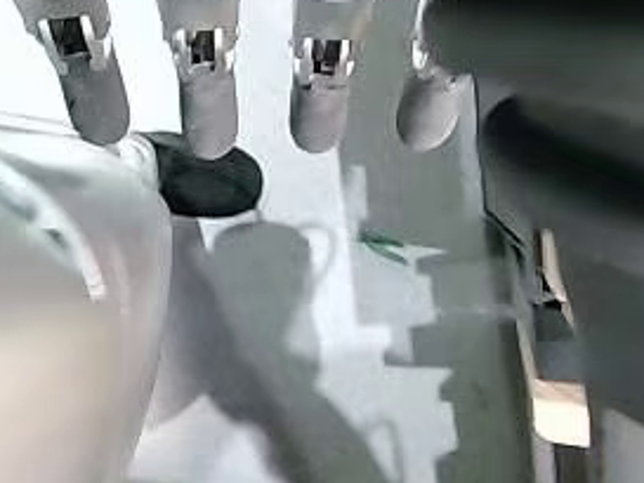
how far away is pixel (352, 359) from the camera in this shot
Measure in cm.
Somewhere near 70.4 centimetres.
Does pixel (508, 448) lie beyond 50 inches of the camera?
No.
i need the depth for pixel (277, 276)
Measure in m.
Its depth is about 0.688 metres.
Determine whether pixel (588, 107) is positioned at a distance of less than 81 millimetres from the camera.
Yes.
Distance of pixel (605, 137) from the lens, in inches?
2.5 inches.
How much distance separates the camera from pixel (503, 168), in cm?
Estimated at 7.4 centimetres.
